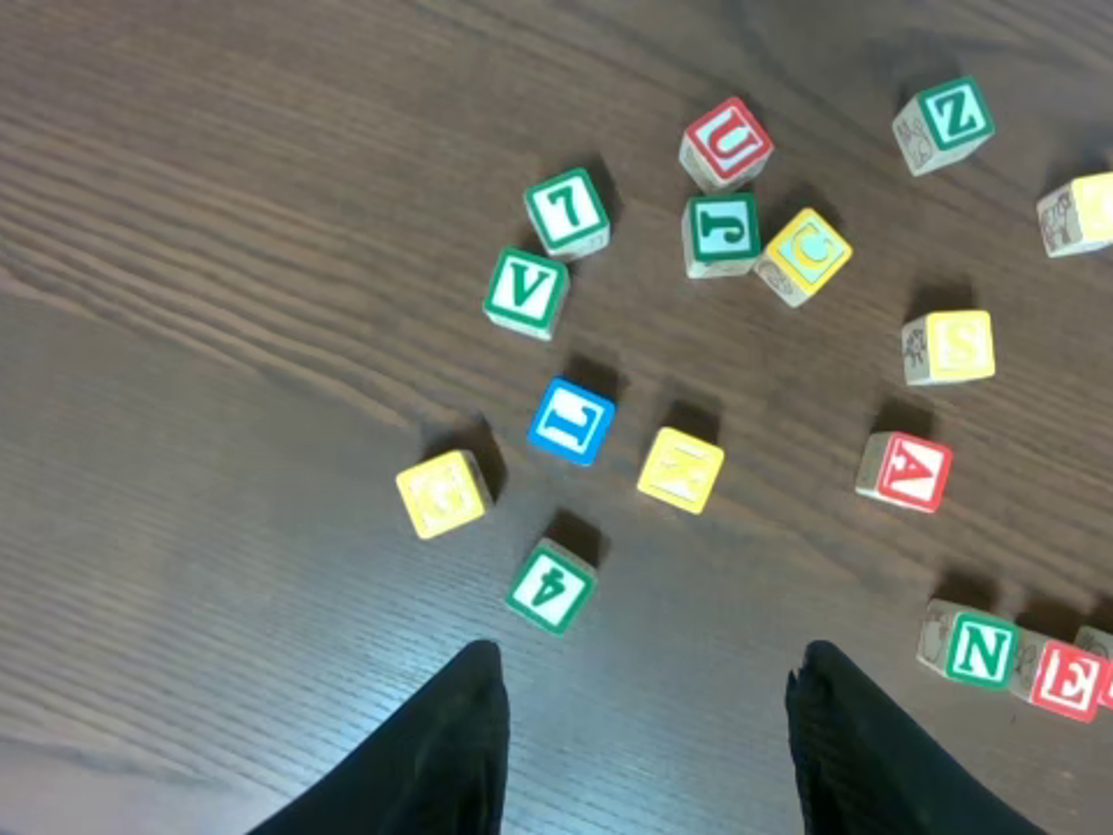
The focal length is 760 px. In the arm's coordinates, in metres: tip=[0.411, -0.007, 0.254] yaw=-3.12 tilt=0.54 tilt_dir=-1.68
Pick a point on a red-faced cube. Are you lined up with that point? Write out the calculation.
Red-faced cube: at (726, 142)
Spot straight below the gripper: (597, 532)
Gap right in the picture ≈ 0.055 m
Gap up in the picture ≈ 0.176 m
Picture right, in the arm's axes = (cos(yaw), sin(yaw)) = (cos(-3.12), sin(-3.12)) = (-1.000, -0.022)
Picture up, in the arm's axes = (-sin(yaw), cos(yaw)) = (0.022, -1.000)
Move = gap right * picture right + gap up * picture up = 0.055 * (-1.000, -0.022) + 0.176 * (0.022, -1.000) = (-0.051, -0.177) m
Goal = tip + move = (0.411, -0.007) + (-0.051, -0.177) = (0.360, -0.184) m
Length of the move = sqrt((-0.051)^2 + (-0.177)^2) = 0.184 m
Lined up (within 0.02 m)? 0.184 >= 0.02, so no
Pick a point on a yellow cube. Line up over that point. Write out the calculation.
Yellow cube: at (680, 472)
Spot straight below the gripper: (597, 532)
Gap right in the picture ≈ 0.036 m
Gap up in the picture ≈ 0.028 m
Picture right, in the arm's axes = (cos(yaw), sin(yaw)) = (cos(-3.12), sin(-3.12)) = (-1.000, -0.022)
Picture up, in the arm's axes = (-sin(yaw), cos(yaw)) = (0.022, -1.000)
Move = gap right * picture right + gap up * picture up = 0.036 * (-1.000, -0.022) + 0.028 * (0.022, -1.000) = (-0.035, -0.029) m
Goal = tip + move = (0.411, -0.007) + (-0.035, -0.029) = (0.376, -0.036) m
Length of the move = sqrt((-0.035)^2 + (-0.029)^2) = 0.045 m
Lined up to begin with (within 0.02 m)? 0.045 >= 0.02, so no
